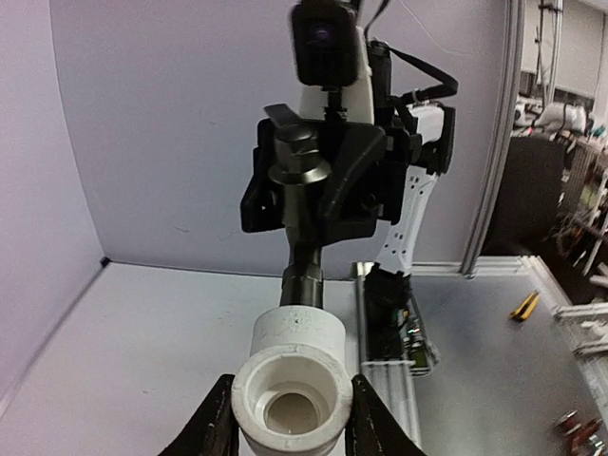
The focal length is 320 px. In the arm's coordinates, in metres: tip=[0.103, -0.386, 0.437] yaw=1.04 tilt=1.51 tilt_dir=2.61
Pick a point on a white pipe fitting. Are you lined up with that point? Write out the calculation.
White pipe fitting: at (292, 389)
Where the gripper would land, going straight down: (297, 386)
Error right in the image ≈ -0.001 m
Error up in the image ≈ -0.006 m
Image right, in the arm's axes = (cos(yaw), sin(yaw)) = (cos(1.04), sin(1.04)) = (0.506, 0.862)
Image up, in the arm's axes = (-sin(yaw), cos(yaw)) = (-0.862, 0.506)
Move = error right · image right + error up · image up = -0.001 · (0.506, 0.862) + (-0.006) · (-0.862, 0.506) = (0.005, -0.004) m
New position = tip + move = (0.103, -0.386) + (0.005, -0.004) = (0.108, -0.390) m
Distance to move = √(0.005² + (-0.004)²) = 0.006 m
Lined up (within 0.02 m)? 0.006 < 0.02, so yes
